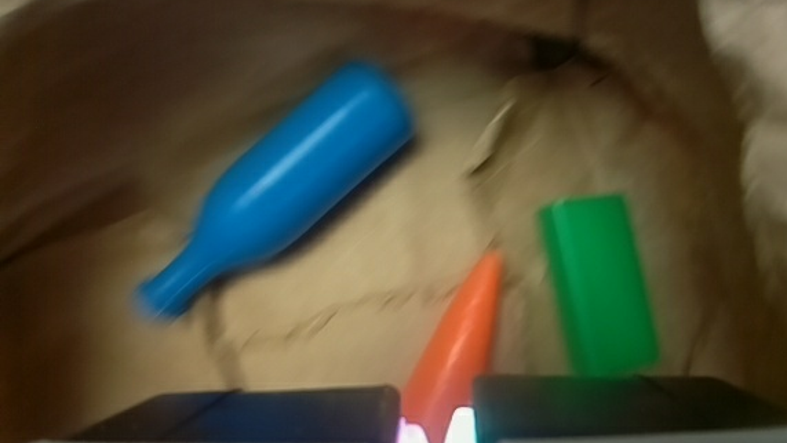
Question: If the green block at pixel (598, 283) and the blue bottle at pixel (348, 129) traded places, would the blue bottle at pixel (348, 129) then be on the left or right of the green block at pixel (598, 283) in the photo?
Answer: right

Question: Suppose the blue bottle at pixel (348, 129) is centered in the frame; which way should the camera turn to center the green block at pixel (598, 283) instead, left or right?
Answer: right

